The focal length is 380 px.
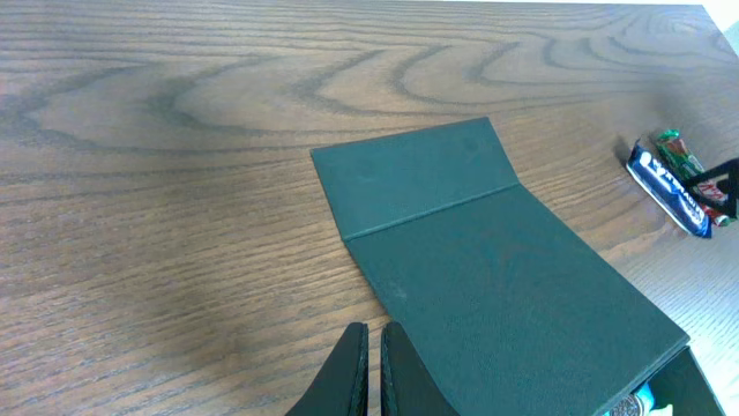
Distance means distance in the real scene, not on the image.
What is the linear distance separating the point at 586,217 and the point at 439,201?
18.5 cm

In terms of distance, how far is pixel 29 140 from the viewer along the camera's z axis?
9.10 inches

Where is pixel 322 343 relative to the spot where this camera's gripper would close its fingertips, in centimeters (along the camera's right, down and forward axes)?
(-3.3, 5.9, 16.1)

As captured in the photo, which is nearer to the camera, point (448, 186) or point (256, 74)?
point (256, 74)

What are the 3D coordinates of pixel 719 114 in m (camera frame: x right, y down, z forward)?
(0.571, -0.153, 0.611)

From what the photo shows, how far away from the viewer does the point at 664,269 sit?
423 millimetres

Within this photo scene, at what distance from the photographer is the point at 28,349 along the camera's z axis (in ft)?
0.65

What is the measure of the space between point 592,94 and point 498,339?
39.6 cm

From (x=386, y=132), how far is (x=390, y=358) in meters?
0.28

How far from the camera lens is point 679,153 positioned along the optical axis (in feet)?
1.59

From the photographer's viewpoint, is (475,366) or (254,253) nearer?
(475,366)

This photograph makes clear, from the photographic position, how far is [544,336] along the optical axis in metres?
0.25

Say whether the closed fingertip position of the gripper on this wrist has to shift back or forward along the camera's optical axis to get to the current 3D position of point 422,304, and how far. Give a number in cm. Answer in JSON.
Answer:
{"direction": "forward", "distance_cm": 16.3}

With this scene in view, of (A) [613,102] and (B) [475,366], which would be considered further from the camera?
(A) [613,102]

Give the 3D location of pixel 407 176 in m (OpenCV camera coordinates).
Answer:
(0.030, -0.028, 0.329)

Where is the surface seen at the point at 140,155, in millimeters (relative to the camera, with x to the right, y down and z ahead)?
(-158, -36, 252)

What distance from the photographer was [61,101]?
24.5 cm

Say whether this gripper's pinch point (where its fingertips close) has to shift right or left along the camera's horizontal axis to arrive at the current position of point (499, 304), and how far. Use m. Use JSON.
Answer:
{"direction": "right", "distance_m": 0.091}

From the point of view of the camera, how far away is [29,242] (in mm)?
214

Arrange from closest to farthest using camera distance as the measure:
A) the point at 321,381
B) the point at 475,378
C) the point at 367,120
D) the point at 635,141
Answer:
1. the point at 321,381
2. the point at 475,378
3. the point at 367,120
4. the point at 635,141

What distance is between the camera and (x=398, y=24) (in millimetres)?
394

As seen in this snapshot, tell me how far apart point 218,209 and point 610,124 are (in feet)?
1.58

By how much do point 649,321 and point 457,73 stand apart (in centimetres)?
28.5

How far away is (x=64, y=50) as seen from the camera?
0.843 ft

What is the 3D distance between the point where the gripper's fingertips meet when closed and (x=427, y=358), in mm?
152

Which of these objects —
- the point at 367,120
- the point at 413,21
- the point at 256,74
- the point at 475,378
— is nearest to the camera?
the point at 475,378

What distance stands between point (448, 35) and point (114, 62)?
12.69 inches
